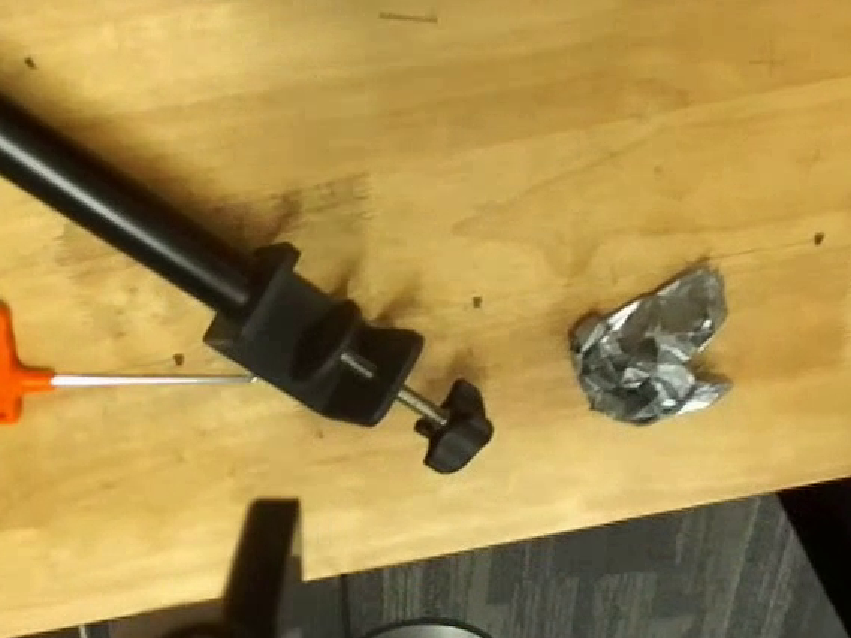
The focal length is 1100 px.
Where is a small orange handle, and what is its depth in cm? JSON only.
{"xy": [12, 378], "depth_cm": 48.6}
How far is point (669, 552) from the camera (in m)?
1.839
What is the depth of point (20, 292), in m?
0.475
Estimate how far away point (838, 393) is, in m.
0.558
